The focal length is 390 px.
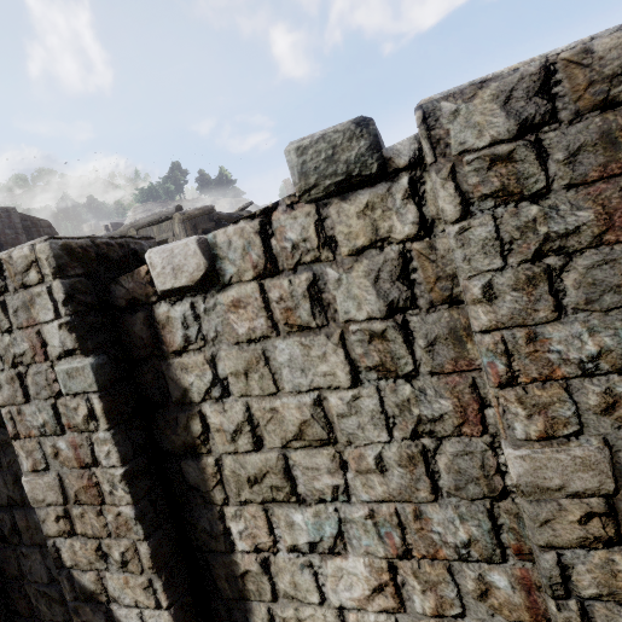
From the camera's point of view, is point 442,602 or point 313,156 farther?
point 442,602

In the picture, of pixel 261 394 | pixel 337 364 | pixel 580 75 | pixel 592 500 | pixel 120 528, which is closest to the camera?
pixel 580 75

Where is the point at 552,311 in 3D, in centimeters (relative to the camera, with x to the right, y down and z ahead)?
(130, 0, 206)

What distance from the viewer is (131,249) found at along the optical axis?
3962 millimetres

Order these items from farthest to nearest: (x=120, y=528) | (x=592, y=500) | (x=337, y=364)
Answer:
1. (x=120, y=528)
2. (x=337, y=364)
3. (x=592, y=500)

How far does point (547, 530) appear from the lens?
2.29 m

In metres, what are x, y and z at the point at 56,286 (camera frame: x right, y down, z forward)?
(-2.10, -0.21, 3.21)

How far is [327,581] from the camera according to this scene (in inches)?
132

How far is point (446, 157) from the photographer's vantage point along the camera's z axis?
6.84ft

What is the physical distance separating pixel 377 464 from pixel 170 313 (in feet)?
6.91

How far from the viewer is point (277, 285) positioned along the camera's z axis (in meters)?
3.00

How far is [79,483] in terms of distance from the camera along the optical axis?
11.7 ft

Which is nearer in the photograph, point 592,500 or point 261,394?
point 592,500

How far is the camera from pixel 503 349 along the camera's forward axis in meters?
2.18

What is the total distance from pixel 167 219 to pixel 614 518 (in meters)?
15.1

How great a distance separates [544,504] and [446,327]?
115 centimetres

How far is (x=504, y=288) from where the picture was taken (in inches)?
83.3

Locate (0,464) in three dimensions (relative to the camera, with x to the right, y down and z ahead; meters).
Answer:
(-3.56, 1.75, 4.56)

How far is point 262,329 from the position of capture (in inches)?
122

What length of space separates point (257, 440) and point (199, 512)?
1032 mm

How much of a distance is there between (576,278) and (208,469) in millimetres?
3205

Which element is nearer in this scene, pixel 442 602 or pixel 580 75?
pixel 580 75

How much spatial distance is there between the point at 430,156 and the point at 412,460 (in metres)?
2.12
